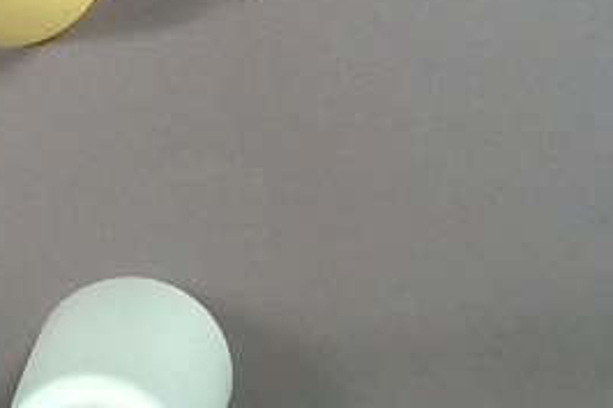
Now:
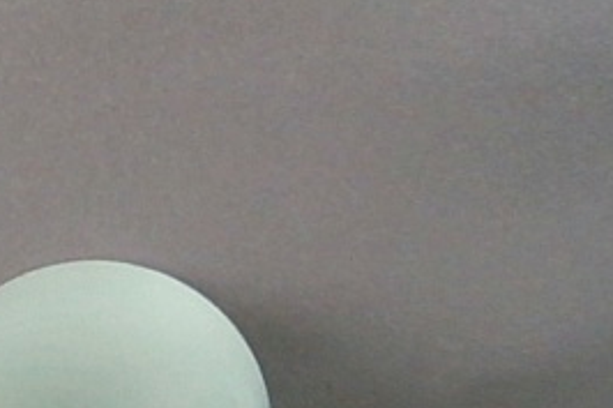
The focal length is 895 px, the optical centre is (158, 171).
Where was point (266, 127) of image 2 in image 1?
[244, 209]
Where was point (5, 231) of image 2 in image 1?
[91, 258]
